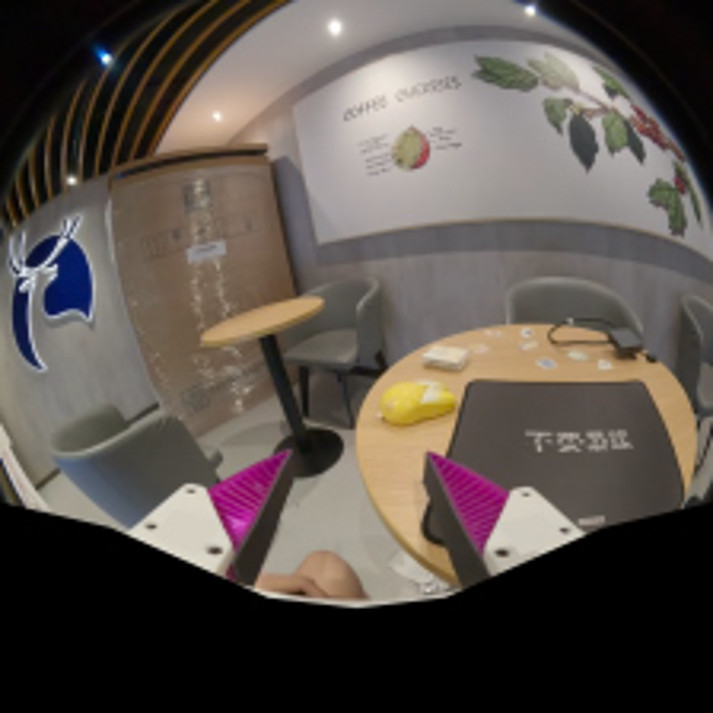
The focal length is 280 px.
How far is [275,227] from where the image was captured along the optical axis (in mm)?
1788

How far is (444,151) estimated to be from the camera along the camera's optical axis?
1072mm

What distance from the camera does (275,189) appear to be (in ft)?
5.70

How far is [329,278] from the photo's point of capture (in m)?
1.87

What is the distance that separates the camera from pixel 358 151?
4.211 feet

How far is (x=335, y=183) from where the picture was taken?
145.9 cm

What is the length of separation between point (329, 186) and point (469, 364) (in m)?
1.54

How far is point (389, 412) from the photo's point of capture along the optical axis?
0.30 metres

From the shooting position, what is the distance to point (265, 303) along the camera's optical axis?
1840 millimetres

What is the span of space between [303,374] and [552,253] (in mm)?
1629

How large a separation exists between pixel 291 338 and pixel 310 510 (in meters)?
1.05

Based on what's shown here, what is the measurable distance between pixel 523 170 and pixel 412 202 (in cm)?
64.3

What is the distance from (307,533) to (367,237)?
1.61 metres

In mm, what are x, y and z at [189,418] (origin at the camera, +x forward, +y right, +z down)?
(1497, -1058, 397)

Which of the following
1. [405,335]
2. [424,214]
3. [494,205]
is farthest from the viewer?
[405,335]

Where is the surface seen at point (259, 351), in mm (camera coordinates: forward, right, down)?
(1857, -677, -27)

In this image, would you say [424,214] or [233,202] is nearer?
[424,214]

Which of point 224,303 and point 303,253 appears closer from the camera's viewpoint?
point 224,303

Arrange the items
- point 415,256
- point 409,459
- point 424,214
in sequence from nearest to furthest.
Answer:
point 409,459 → point 424,214 → point 415,256

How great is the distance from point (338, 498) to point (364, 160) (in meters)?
1.81

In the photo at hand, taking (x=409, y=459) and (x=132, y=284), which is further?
(x=132, y=284)

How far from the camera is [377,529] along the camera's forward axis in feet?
3.41

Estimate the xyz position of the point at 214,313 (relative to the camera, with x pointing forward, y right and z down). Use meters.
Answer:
(1.562, -0.883, -0.262)
